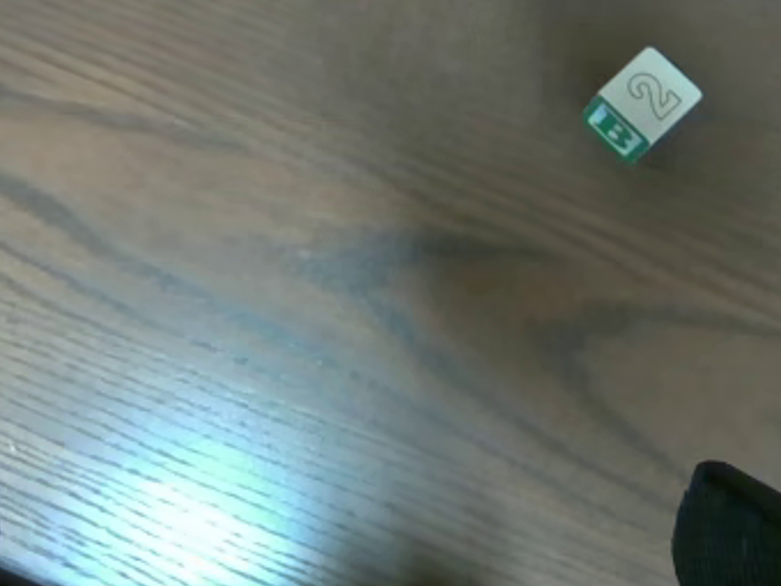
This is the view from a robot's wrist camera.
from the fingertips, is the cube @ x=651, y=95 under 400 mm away Yes
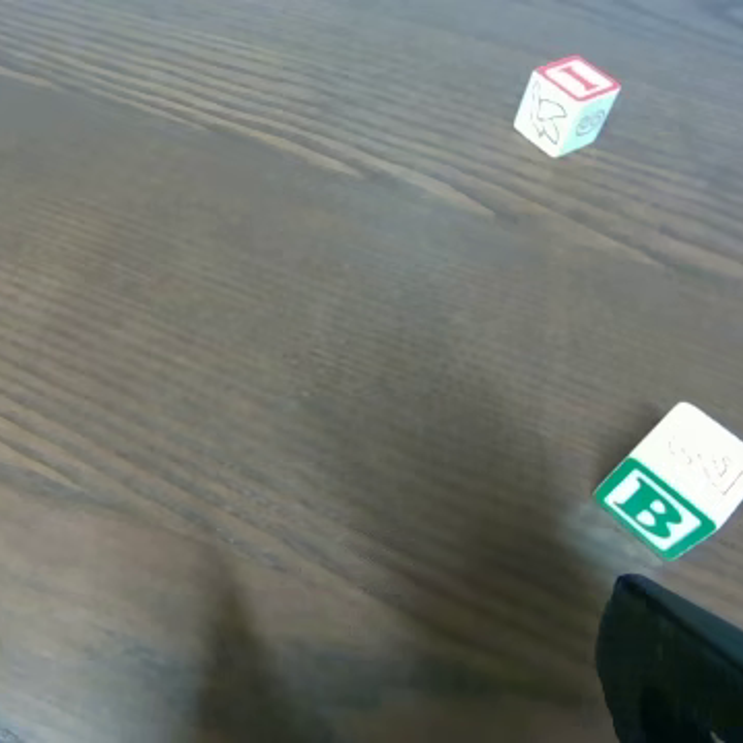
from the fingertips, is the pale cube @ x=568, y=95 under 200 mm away No
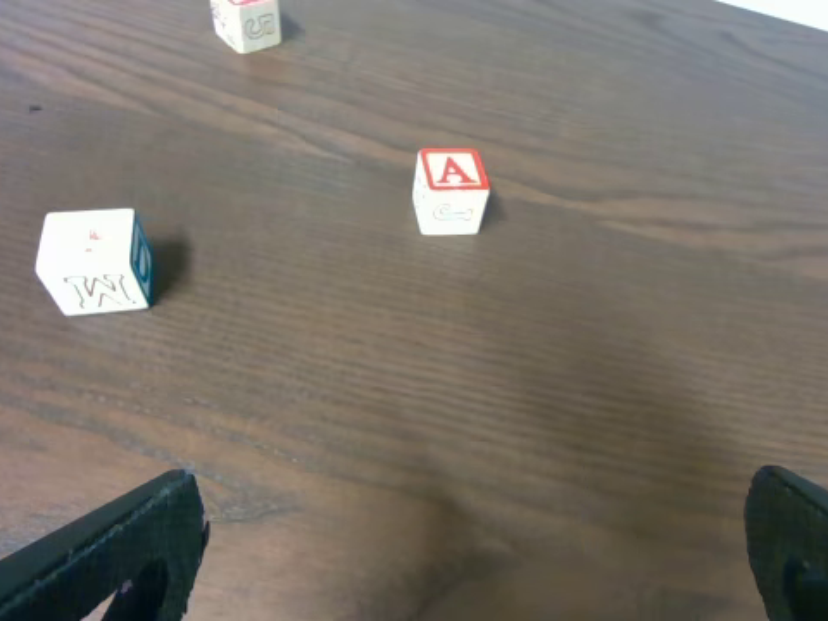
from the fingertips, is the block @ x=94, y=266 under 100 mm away No
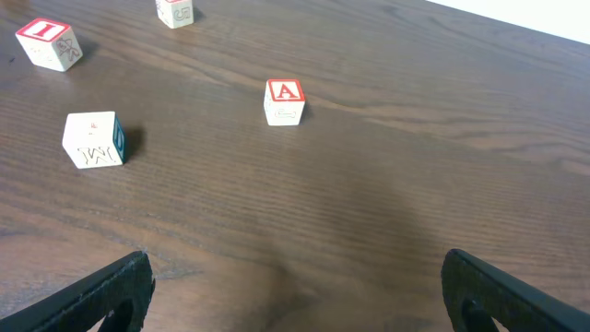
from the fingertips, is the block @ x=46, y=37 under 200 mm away No
